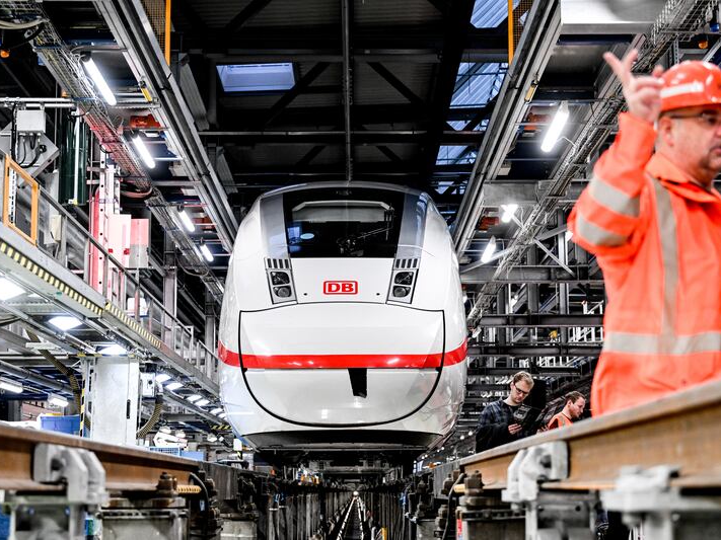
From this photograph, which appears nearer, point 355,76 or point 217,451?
point 355,76

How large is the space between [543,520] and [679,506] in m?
1.35

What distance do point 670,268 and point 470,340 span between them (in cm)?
2009

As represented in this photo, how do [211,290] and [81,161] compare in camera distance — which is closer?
[81,161]

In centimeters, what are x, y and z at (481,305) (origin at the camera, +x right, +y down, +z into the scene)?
(209, 61, 1667)

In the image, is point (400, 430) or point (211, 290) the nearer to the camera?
point (400, 430)

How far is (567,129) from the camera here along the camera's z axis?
964 centimetres

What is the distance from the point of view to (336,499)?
91.3 ft

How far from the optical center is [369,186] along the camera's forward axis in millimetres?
7930

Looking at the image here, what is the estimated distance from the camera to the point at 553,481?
3.17 m

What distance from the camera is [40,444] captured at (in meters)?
3.12

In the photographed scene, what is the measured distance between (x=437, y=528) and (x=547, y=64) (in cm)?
409

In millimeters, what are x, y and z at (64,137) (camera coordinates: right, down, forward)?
(-3228, -1449, 10592)

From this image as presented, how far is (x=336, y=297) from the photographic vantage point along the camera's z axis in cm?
677

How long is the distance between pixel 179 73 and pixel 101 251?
10.2 ft

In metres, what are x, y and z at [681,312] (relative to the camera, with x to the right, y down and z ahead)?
(0.92, 0.12, 2.74)

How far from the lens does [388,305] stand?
6.71 m

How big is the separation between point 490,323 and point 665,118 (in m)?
15.2

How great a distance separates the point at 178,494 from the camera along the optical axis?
17.6ft

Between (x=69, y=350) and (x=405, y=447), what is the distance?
259 inches

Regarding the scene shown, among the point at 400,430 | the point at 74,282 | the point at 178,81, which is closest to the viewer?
the point at 400,430

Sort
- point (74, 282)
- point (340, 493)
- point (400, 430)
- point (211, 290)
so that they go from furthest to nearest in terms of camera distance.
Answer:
point (340, 493) > point (211, 290) > point (74, 282) > point (400, 430)

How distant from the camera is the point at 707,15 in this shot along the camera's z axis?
6897mm
